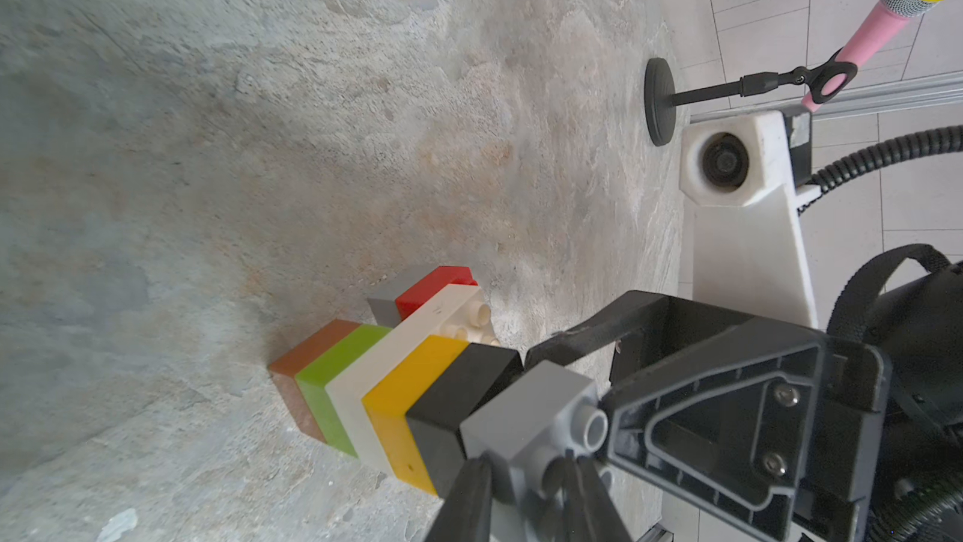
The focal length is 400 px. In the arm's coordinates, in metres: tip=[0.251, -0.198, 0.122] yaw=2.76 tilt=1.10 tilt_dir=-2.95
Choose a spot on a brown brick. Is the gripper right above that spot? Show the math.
Brown brick: pixel (310, 357)
Where the gripper would land: (410, 432)
Error right in the picture ≈ 0.000 m
Error up in the picture ≈ 0.014 m
Picture right, in the arm's axes = (cos(yaw), sin(yaw)) = (cos(2.76), sin(2.76)) = (-0.928, 0.372)
Picture up, in the arm's axes = (-sin(yaw), cos(yaw)) = (-0.372, -0.928)
Move = error right * picture right + error up * picture up = 0.000 * (-0.928, 0.372) + 0.014 * (-0.372, -0.928) = (-0.005, -0.013) m
Target = tip + move = (0.251, -0.198) + (-0.005, -0.013) = (0.246, -0.211) m
Distance to move = sqrt((-0.005)^2 + (-0.013)^2) = 0.014 m
Lined up (within 0.02 m)? 0.014 < 0.02, so yes
